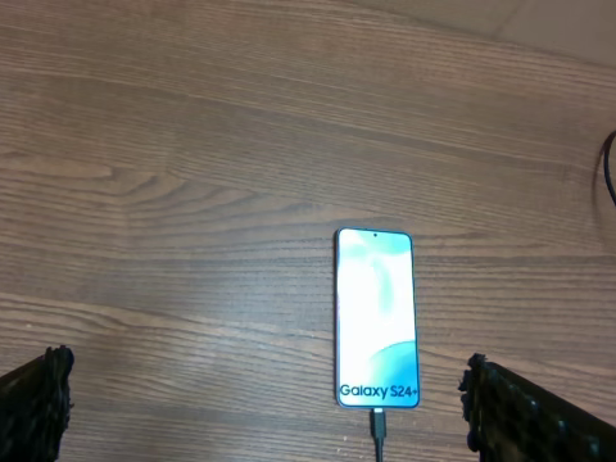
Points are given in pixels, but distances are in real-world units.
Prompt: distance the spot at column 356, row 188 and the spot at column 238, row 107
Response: approximately 143 mm

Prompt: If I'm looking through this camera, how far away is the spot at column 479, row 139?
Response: approximately 478 mm

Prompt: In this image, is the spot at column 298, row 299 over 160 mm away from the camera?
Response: yep

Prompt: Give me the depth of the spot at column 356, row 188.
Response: approximately 421 mm

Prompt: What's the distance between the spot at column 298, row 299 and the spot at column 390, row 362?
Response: approximately 97 mm

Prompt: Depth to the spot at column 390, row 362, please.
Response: approximately 372 mm

